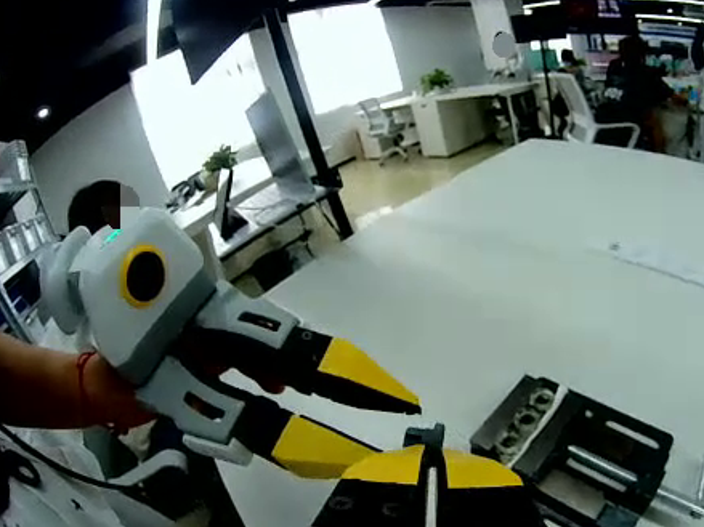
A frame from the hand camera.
Of the rubber stopper at [424, 438] and the vise at [606, 454], the one farther from the camera is the vise.
Of the surface at [337, 420] and the surface at [242, 431], the one farther from the camera is the surface at [337, 420].
Of the surface at [262, 175] and the surface at [339, 260], the one farther from the camera is the surface at [262, 175].
Of the surface at [475, 418] and the surface at [496, 151], the one farther from the camera is the surface at [496, 151].
